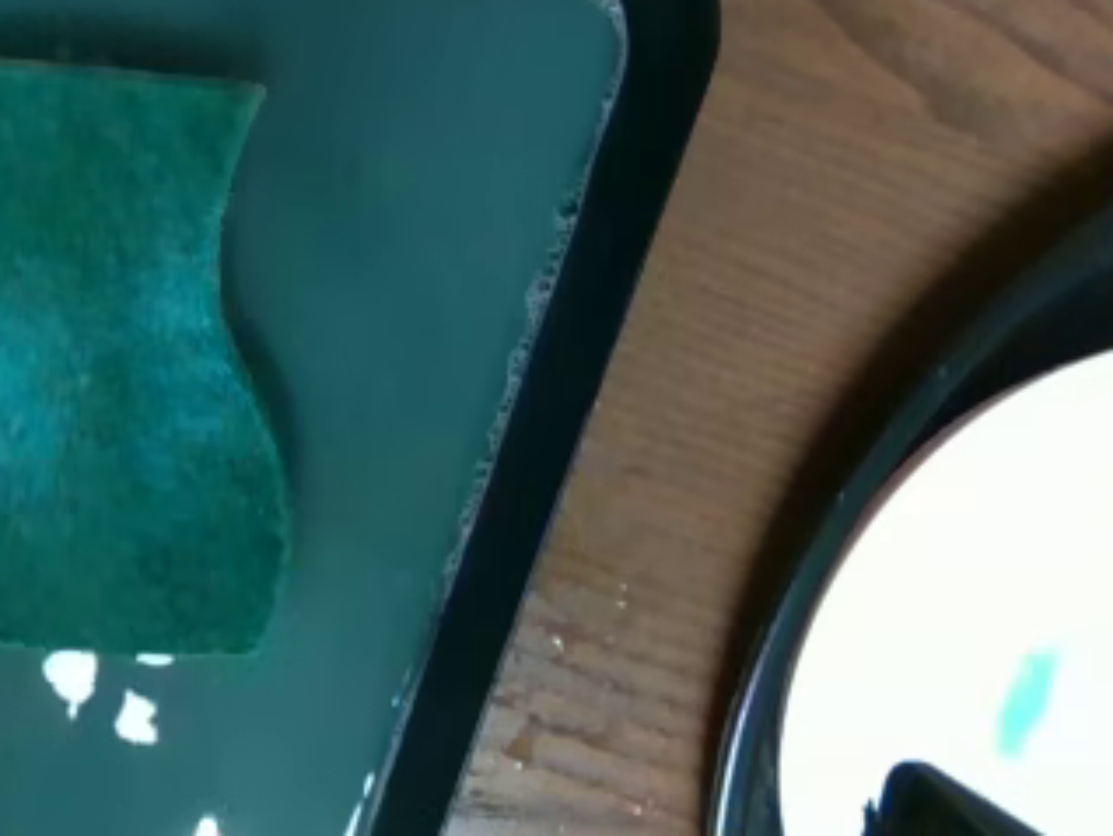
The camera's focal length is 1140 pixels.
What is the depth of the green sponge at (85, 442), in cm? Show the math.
Physical size ≈ 11.1 cm
Edge pixels: (62, 69), (98, 648)
Apparent size = √((98 − 62)² + (648 − 69)²) = 580 px
Depth = focal length × physical size / apparent size = 1140 × 11.1 / 580 = 21.8 cm
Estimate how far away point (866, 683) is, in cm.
27.4
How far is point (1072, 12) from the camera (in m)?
0.255
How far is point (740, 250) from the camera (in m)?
0.258
